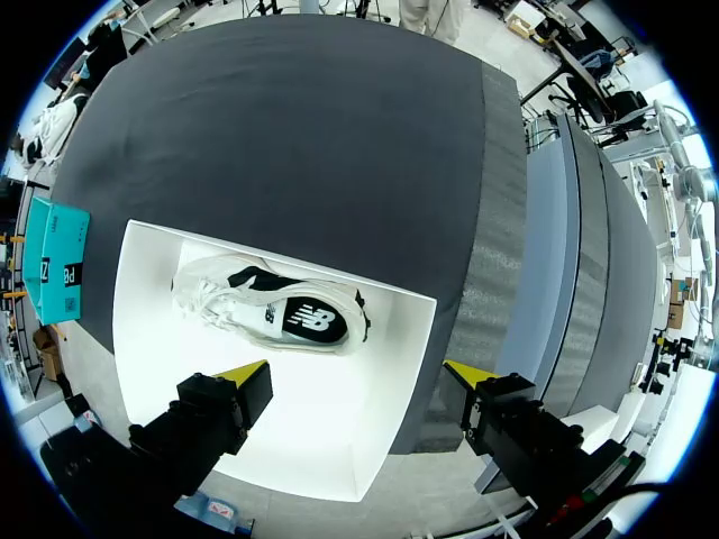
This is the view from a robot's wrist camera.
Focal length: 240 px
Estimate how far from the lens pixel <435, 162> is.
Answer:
About 0.364 m.
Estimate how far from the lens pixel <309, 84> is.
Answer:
About 0.339 m.
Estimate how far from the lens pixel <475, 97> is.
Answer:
About 0.373 m.
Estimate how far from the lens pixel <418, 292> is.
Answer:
About 0.363 m.
